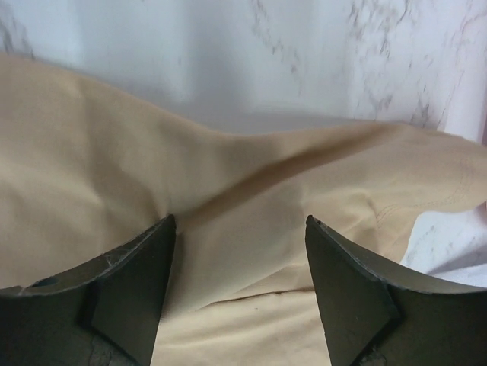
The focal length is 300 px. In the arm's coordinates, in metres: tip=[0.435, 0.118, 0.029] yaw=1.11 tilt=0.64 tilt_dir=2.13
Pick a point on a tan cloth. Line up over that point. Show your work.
Tan cloth: at (99, 163)
Where the gripper would land: (236, 222)
Gap right in the image ≈ -0.059 m
Gap up in the image ≈ 0.035 m
Image right, in the arm's axes = (cos(yaw), sin(yaw)) = (cos(1.11), sin(1.11)) = (0.445, 0.896)
Image up, in the arm's axes = (-sin(yaw), cos(yaw)) = (-0.896, 0.445)
Move = gap right × image right + gap up × image up = -0.059 × (0.445, 0.896) + 0.035 × (-0.896, 0.445) = (-0.058, -0.037) m
New position = tip + move = (0.435, 0.118) + (-0.058, -0.037) = (0.377, 0.081) m
Length of the move = √((-0.058)² + (-0.037)²) = 0.069 m
Lined up before moving (within 0.02 m)? 0.069 ≥ 0.02, so no
